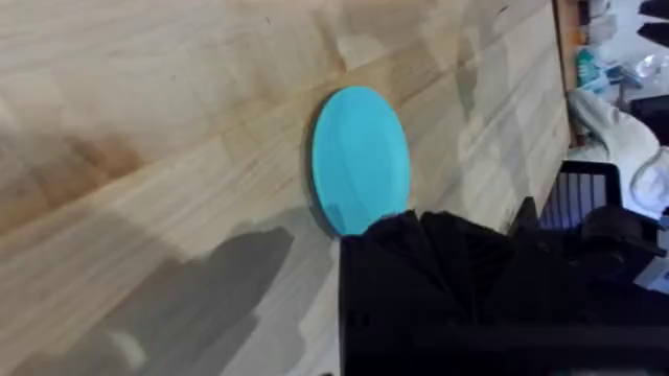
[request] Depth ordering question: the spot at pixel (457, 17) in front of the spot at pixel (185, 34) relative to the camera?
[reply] No
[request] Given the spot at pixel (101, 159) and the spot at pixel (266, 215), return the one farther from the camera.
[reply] spot at pixel (266, 215)
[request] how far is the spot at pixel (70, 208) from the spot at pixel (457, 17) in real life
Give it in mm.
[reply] 427
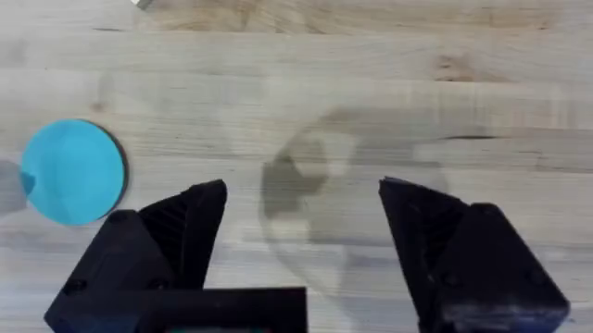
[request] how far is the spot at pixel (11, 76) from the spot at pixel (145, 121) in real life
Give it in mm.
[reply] 158
